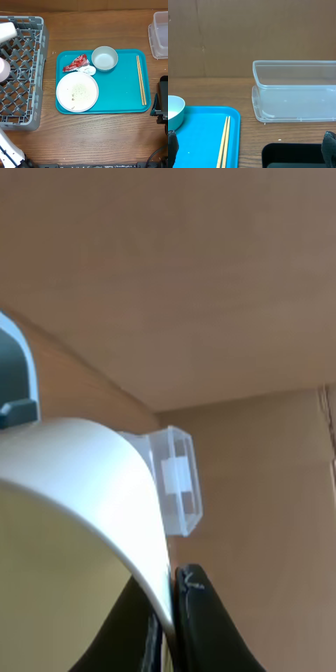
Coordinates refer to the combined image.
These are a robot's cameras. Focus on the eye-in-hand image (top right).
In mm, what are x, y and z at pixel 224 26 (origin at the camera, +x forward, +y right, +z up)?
(547, -99, 209)

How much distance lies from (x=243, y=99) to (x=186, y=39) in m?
0.317

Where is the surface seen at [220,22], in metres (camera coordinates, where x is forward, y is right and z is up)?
(0.540, -0.115, 0.221)

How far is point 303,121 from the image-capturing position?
395mm

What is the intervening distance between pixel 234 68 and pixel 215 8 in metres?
0.230

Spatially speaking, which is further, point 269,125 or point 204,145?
point 269,125

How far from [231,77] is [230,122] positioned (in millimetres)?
294

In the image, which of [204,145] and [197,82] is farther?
[197,82]

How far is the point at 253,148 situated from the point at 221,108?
143mm

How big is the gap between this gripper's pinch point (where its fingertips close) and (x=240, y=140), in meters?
0.255

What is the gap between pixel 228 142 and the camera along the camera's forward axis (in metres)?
0.321

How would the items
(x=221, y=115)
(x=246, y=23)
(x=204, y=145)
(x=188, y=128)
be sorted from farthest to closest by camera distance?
1. (x=246, y=23)
2. (x=221, y=115)
3. (x=188, y=128)
4. (x=204, y=145)

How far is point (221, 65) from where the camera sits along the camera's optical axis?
2.016 ft

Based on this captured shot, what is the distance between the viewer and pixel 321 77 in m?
0.531

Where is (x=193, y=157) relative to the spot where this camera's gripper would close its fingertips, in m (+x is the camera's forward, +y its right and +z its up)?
(0.193, -0.112, -0.106)

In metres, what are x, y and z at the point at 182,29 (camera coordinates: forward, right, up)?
(0.544, -0.254, 0.200)

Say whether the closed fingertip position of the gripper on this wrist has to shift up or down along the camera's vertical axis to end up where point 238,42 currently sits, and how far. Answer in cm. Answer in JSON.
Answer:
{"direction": "up", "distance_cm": 19.4}

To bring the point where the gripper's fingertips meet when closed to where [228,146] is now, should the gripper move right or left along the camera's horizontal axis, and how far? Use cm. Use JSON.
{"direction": "left", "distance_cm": 4.7}

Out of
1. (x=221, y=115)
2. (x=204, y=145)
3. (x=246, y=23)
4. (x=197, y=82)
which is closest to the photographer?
(x=204, y=145)

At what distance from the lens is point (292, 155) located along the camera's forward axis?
0.279 metres

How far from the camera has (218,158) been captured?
0.282 m

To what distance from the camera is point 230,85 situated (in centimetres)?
57.2

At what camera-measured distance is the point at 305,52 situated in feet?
1.984

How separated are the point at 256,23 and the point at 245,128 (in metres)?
0.373

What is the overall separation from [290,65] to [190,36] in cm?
37.9

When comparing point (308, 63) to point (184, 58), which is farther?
point (184, 58)

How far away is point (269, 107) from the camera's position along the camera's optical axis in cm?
38.0
